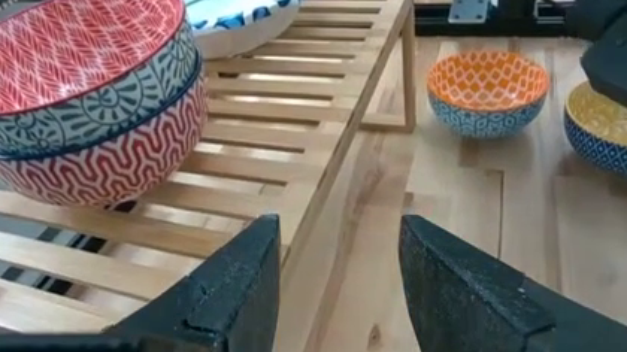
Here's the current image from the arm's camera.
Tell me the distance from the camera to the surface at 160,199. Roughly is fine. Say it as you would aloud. twenty-six centimetres
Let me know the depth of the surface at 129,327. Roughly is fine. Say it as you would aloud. six centimetres
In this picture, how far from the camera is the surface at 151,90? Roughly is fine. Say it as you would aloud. twenty-one centimetres
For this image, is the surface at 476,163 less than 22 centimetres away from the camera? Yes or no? no
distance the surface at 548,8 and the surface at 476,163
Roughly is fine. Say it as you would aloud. thirty-four centimetres
